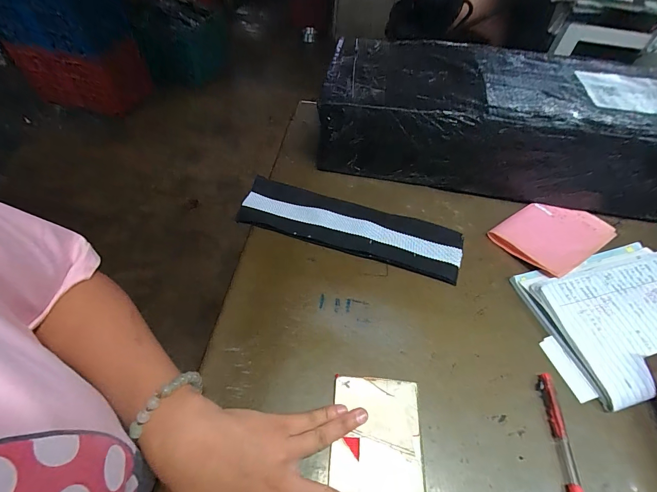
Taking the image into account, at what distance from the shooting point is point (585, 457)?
287mm

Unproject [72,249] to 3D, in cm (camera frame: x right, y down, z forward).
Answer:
(-23.8, 0.3, 30.6)

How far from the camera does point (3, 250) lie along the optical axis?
9.15 inches

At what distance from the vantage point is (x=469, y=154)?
43.0cm

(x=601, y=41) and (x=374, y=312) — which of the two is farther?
(x=601, y=41)

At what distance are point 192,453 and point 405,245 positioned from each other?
300mm

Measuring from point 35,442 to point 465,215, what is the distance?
51.5 centimetres

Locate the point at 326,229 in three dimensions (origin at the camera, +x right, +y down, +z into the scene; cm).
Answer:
(-0.2, -2.1, 42.0)

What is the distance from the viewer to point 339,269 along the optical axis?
0.395 meters

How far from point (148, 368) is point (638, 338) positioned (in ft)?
1.539

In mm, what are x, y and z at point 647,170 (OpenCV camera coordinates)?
(394, -93, 407)

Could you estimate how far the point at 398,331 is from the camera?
35.2 cm

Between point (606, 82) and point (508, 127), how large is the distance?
193 millimetres

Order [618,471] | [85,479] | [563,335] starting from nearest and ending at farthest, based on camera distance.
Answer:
[85,479] < [618,471] < [563,335]

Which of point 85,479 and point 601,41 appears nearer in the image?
point 85,479

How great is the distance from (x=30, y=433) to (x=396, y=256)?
0.342 m

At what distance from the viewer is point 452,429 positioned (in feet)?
0.972

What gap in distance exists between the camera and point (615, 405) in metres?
0.306

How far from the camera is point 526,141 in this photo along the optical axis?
40.1 cm

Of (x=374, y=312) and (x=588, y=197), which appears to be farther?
(x=588, y=197)

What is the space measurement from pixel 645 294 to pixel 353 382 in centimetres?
34.3

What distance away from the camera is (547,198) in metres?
0.464

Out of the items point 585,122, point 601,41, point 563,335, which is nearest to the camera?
point 563,335
